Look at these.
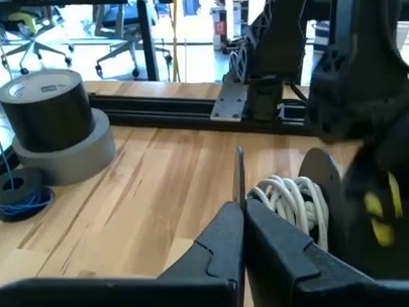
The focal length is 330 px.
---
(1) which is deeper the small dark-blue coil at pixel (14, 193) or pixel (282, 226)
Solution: small dark-blue coil at pixel (14, 193)
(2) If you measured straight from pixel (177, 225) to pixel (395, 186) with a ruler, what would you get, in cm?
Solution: 25.0
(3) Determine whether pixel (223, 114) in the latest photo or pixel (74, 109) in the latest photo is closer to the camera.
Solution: pixel (74, 109) in the latest photo
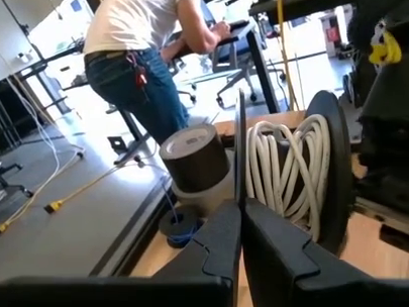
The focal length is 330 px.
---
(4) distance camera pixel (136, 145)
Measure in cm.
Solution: 313.4
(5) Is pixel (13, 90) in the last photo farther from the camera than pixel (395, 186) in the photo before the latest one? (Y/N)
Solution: Y
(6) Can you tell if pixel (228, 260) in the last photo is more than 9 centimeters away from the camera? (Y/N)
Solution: N
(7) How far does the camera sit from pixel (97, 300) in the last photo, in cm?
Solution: 3.4
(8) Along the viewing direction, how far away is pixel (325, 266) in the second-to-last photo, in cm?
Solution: 6.1
